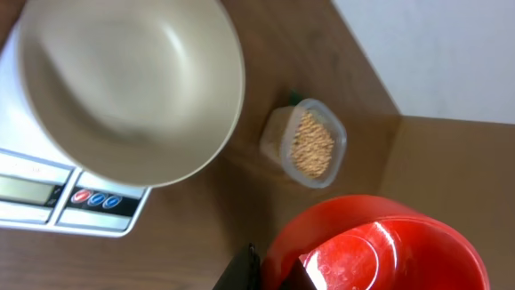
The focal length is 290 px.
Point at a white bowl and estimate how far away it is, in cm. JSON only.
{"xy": [131, 62], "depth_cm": 25.8}
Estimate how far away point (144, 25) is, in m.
0.246
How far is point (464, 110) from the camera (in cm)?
74.8
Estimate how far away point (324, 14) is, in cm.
50.8
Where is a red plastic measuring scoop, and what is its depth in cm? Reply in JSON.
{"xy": [394, 266], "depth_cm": 11.5}
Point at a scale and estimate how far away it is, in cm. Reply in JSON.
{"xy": [44, 196], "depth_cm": 24.8}
